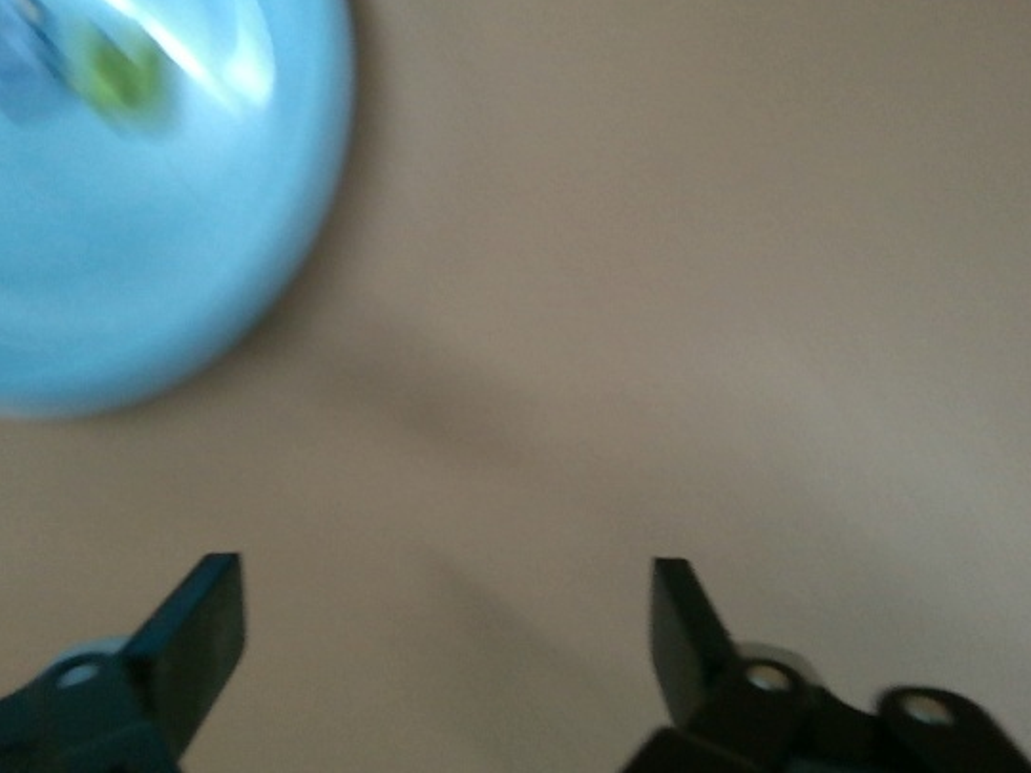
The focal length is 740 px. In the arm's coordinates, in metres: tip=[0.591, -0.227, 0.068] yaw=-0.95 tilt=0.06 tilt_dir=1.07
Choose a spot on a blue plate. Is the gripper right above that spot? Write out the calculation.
Blue plate: at (73, 256)
Where the gripper would land: (468, 509)
Offset right in the picture ≈ -0.123 m
Offset up in the picture ≈ 0.084 m
Picture right, in the arm's axes = (cos(yaw), sin(yaw)) = (cos(-0.95), sin(-0.95)) = (0.582, -0.813)
Picture up, in the arm's axes = (-sin(yaw), cos(yaw)) = (0.813, 0.582)
Move = offset right * picture right + offset up * picture up = -0.123 * (0.582, -0.813) + 0.084 * (0.813, 0.582) = (-0.003, 0.149) m
Goal = tip + move = (0.591, -0.227) + (-0.003, 0.149) = (0.588, -0.078) m
Distance to move = sqrt((-0.003)^2 + 0.149^2) = 0.149 m
Lined up (within 0.02 m)? 0.149 >= 0.02, so no
